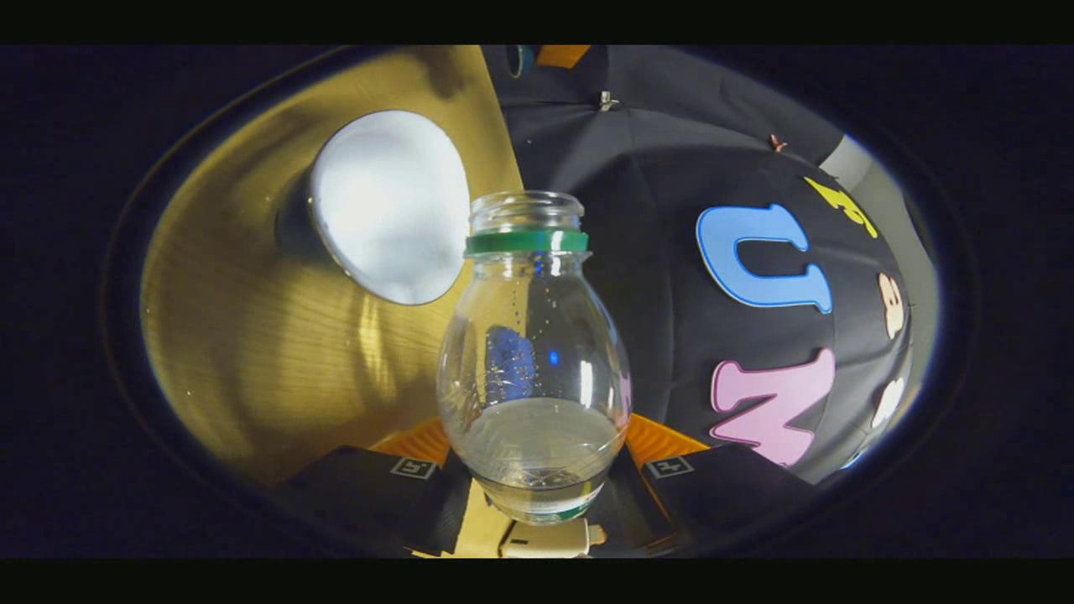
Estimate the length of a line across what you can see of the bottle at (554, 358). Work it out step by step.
True span ~ 6.0 cm
Edge pixels: (440, 358), (627, 358)
Span in pixels = 627 - 440 = 187 px
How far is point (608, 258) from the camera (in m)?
0.468
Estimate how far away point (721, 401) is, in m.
0.356
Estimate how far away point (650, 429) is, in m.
0.098
